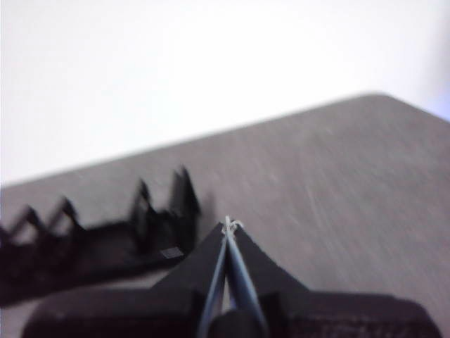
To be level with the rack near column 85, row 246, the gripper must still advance 11 in.
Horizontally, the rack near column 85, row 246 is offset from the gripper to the left.
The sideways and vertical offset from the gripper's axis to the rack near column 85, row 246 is 8 in to the left and 8 in down.
